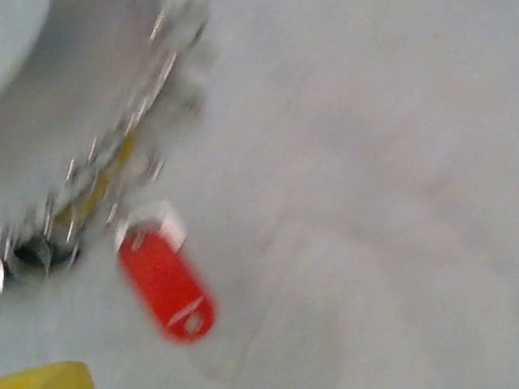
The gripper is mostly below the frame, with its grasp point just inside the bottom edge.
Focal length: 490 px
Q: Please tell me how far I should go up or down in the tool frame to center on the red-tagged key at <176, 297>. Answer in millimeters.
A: 44 millimeters down
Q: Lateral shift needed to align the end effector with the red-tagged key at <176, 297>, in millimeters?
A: 60 millimeters left
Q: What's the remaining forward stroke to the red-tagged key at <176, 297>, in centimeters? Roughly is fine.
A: Around 8 centimeters
